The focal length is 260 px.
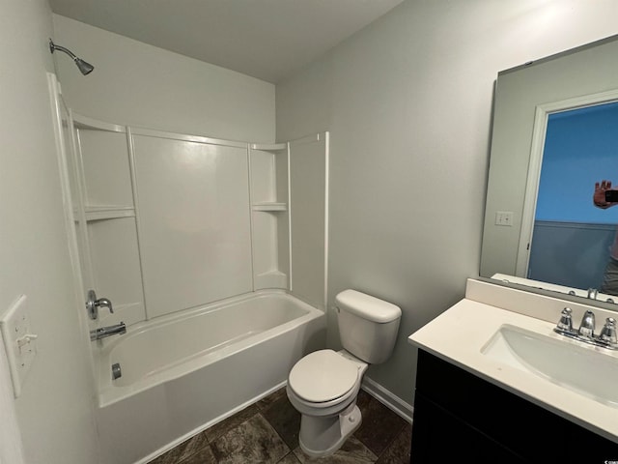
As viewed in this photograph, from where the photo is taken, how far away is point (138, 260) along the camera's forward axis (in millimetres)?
1880

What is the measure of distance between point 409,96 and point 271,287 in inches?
77.0

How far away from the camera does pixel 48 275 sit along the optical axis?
2.27ft

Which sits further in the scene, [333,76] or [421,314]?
[333,76]

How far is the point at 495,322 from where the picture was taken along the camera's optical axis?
1063mm

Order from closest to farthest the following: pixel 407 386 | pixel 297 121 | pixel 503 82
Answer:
pixel 503 82, pixel 407 386, pixel 297 121

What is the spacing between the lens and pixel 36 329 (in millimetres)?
560

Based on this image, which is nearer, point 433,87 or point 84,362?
point 84,362

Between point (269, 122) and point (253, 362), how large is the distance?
2020 mm

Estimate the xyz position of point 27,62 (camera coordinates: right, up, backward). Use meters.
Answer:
(-0.78, 0.47, -0.72)

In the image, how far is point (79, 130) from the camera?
1598 mm

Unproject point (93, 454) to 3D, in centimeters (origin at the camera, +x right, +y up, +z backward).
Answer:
(-85, -88, -103)

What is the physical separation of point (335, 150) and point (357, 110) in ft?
0.97

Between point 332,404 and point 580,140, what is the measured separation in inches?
59.0

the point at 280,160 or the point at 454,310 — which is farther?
the point at 280,160

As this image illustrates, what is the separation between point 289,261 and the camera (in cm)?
244

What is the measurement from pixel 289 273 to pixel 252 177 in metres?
0.95

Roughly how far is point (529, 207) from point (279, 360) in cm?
169

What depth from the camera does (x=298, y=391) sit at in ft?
4.24

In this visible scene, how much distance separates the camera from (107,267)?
1.76m

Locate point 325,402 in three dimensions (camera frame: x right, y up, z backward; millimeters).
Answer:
(81, -817, -1243)

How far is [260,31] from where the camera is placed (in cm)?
162

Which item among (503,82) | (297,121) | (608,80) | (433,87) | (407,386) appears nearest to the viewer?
(608,80)
